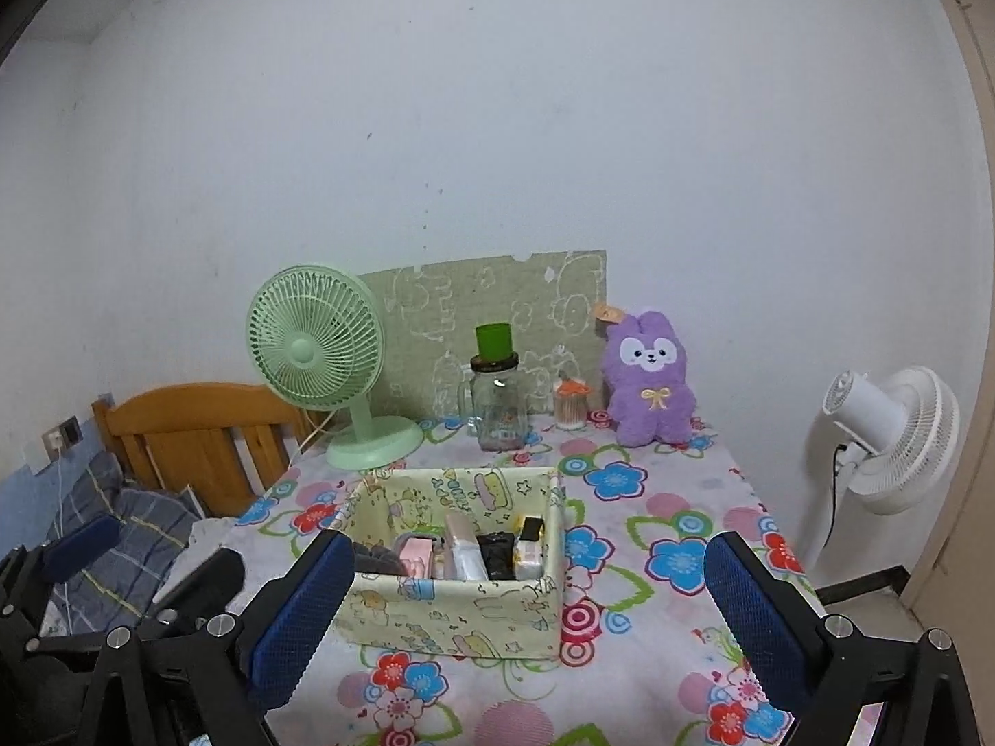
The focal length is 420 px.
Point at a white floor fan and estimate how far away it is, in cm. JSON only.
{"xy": [892, 450], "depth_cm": 53.0}
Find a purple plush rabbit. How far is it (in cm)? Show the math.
Position in the image: (644, 363)
Endpoints: (609, 384), (685, 374)
Span in the image = √((685 − 609)² + (384 − 374)²) = 77 px
Real span ≈ 12.0 cm
Distance from the camera = focal length × real span ÷ span in the image = 420 × 12.0 ÷ 77 = 65.5 cm
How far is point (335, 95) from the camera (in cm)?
54.2
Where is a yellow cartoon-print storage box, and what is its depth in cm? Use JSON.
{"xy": [503, 620], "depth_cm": 27.9}
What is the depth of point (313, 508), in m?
0.523
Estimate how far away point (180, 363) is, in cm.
76.1
